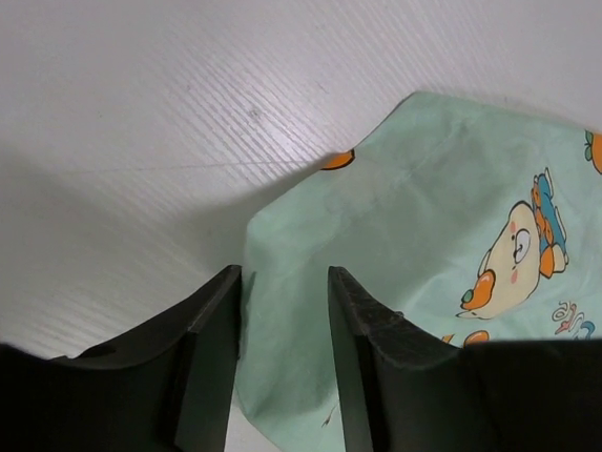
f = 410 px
camera range to the spot at pixel (x=184, y=106): 16.1 cm
camera range to the spot at pixel (x=292, y=144): 18.7 cm
camera range to the spot at pixel (x=171, y=157): 16.3 cm
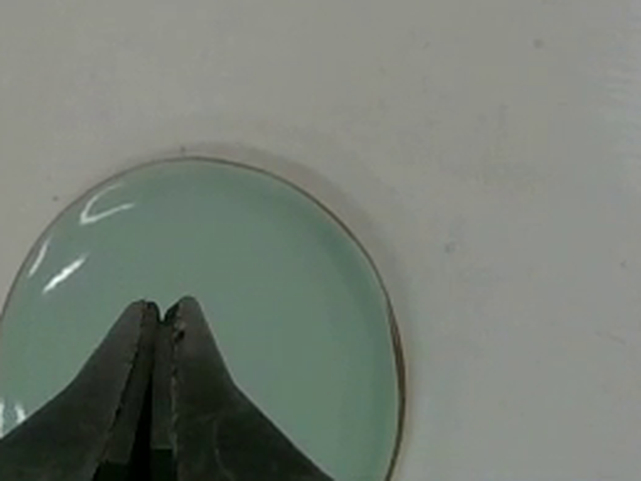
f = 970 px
camera range to the spot at pixel (x=327, y=379): 41.3 cm
camera range to the spot at pixel (x=281, y=42): 44.0 cm
camera range to the spot at pixel (x=295, y=202): 42.9 cm
